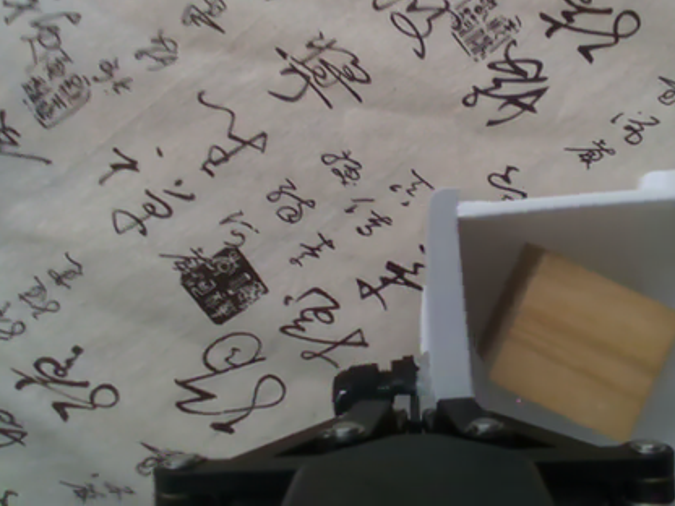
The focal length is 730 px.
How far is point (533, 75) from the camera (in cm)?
35.6
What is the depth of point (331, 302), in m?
0.352
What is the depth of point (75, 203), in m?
0.346
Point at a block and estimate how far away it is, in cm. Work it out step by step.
Position in the image: (580, 334)
Edge pixels: (496, 305), (655, 379)
Span in the image = sqrt((655 - 496)^2 + (379 - 305)^2) = 175 px
Real span: about 6.9 cm
Distance from the camera = focal length * real span / span in the image = 730 * 6.9 / 175 = 28.8 cm
